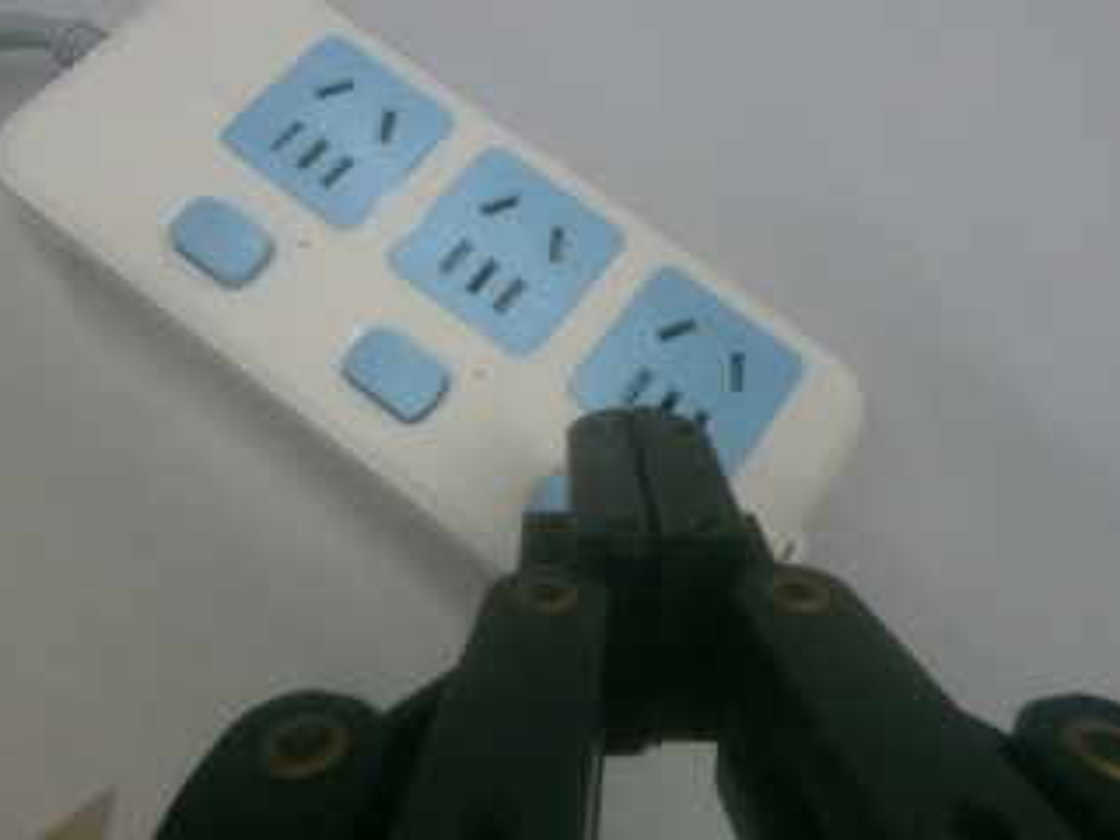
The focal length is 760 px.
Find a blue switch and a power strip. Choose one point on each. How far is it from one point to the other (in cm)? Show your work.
Blue switch: at (390, 369), depth ≈ 13.5 cm
Power strip: at (446, 302), depth ≈ 14.1 cm
Offset across the image ≈ 1.6 cm
Depth offset = 14.1 - 13.5 = 0.6 cm
Straight-line distance = sqrt(offset across the image^2 + depth offset^2) = sqrt(1.6^2 + 0.6^2) = 1.7 cm
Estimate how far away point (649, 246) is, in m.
0.149
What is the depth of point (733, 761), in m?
0.075
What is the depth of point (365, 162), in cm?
14.9
